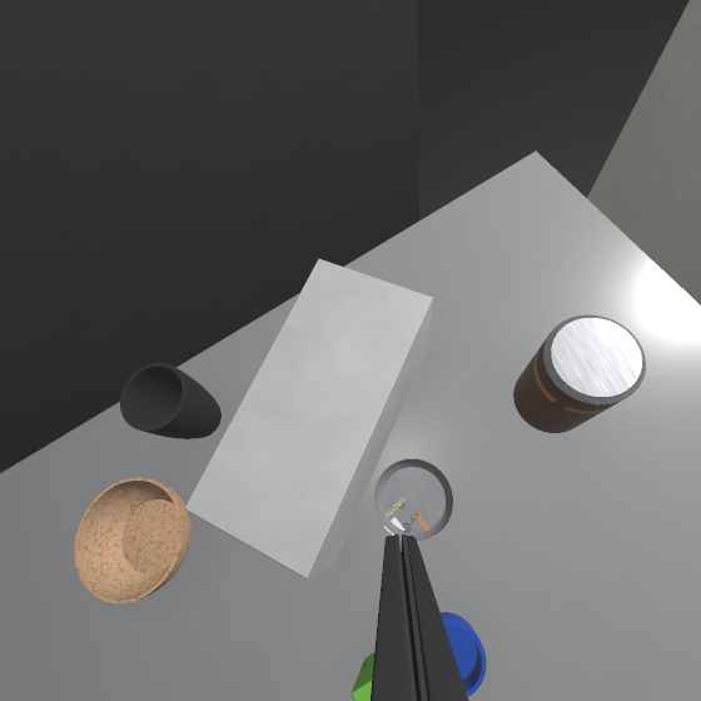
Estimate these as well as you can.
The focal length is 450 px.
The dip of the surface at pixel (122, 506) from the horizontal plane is 60 deg.
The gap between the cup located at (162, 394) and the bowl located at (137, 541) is 3.9 centimetres.
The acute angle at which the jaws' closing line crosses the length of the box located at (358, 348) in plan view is 66 deg.
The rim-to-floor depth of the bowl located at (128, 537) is 4.0 centimetres.
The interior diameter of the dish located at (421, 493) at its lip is 6.8 centimetres.
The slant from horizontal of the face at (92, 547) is 76 deg.
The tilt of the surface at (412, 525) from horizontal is 1 deg.
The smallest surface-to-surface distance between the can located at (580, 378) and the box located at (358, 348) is 9.0 centimetres.
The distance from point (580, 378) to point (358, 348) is 16.1 centimetres.
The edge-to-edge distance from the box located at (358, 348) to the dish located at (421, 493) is 0.8 centimetres.
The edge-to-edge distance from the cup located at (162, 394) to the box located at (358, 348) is 4.9 centimetres.
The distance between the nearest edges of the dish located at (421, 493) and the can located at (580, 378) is 9.0 centimetres.
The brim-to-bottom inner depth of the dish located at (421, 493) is 1.1 centimetres.
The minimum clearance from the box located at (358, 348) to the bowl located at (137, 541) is 2.9 centimetres.
